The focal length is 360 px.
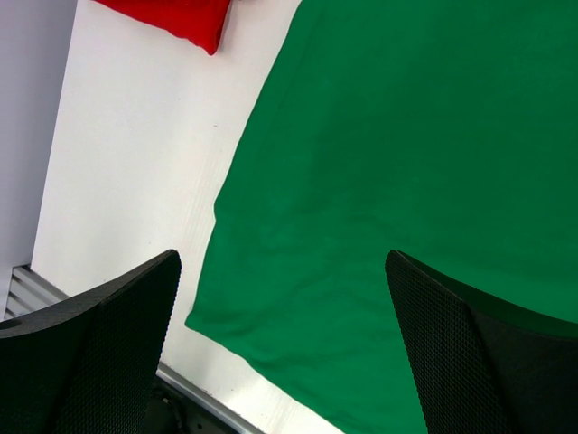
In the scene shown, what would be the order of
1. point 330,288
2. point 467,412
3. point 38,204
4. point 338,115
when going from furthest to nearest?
point 38,204, point 330,288, point 338,115, point 467,412

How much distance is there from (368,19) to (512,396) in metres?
0.305

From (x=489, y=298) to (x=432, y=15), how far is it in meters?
0.265

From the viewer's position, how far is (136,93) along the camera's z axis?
15.68 inches

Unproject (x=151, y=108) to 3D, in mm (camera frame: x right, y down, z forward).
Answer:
(-155, -122, 393)

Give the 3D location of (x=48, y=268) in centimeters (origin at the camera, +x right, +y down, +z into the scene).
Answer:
(-33.9, 6.9, 49.3)

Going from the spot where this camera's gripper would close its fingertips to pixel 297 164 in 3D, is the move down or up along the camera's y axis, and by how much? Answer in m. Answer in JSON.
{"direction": "up", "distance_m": 0.070}

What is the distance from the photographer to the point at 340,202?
32.4 centimetres

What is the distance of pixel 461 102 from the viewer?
278mm

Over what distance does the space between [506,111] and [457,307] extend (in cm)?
23.8

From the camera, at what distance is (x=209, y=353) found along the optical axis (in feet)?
1.321

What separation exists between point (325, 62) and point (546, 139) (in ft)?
0.609

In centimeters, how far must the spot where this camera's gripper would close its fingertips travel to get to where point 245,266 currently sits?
22.4

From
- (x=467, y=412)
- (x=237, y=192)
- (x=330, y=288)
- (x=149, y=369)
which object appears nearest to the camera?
(x=467, y=412)

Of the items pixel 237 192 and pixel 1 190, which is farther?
pixel 1 190

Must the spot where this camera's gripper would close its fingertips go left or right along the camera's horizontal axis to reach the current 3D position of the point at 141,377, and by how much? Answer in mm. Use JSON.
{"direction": "left", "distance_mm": 44}

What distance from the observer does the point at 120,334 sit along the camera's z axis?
0.322ft

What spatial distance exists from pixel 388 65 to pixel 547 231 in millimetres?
180

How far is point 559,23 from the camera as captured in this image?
0.250 metres

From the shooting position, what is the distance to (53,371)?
0.070 metres

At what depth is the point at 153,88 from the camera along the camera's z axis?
1.275 feet

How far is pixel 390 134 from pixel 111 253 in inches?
14.13

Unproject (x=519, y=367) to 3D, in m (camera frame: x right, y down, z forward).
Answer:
(0.045, 0.029, 0.068)

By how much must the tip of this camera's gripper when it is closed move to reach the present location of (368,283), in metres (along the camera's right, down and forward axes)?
(0.074, 0.040, 0.174)

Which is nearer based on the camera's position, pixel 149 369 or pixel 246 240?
pixel 149 369

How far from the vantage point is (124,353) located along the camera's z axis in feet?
0.330

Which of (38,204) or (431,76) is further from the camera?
(38,204)
